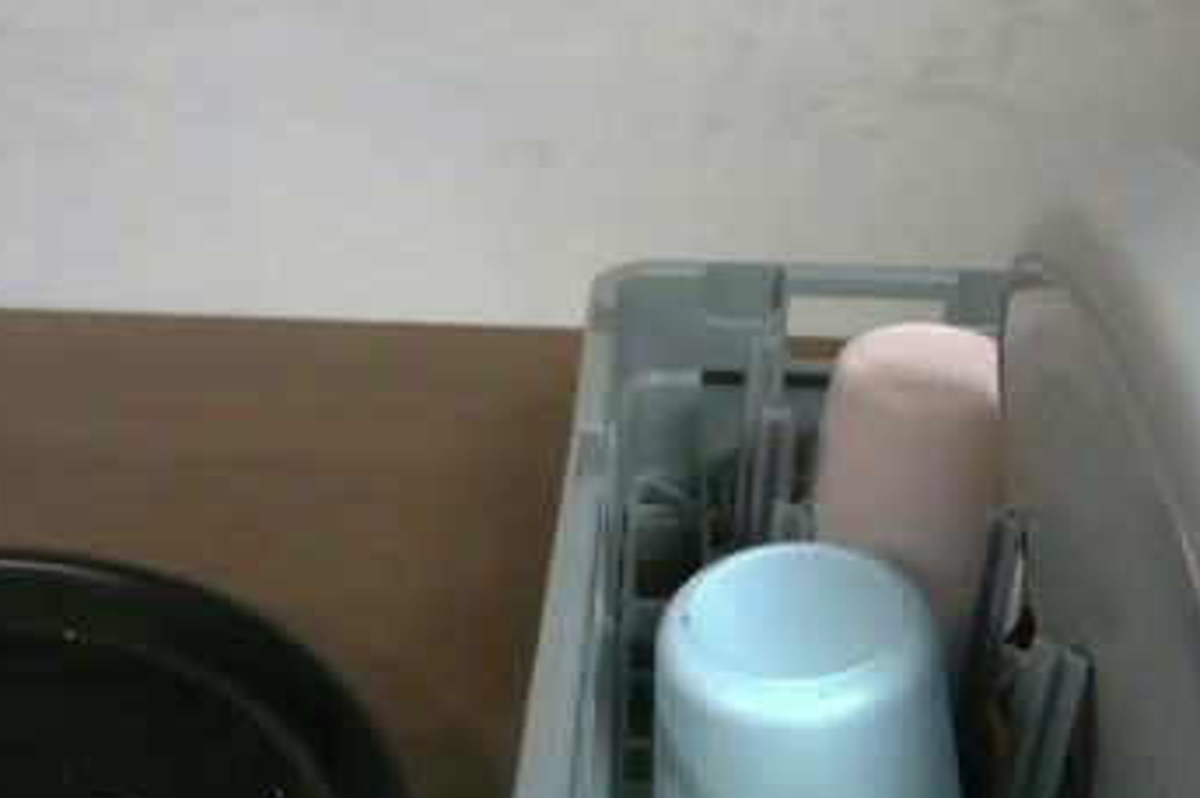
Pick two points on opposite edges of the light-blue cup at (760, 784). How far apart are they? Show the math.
Actual size ≈ 6.2 cm
Edge pixels: (655, 784), (956, 784)
Apparent size = 956 − 655 = 301 px
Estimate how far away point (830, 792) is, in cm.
21.3
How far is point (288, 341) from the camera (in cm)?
59.9
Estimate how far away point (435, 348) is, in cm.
59.7
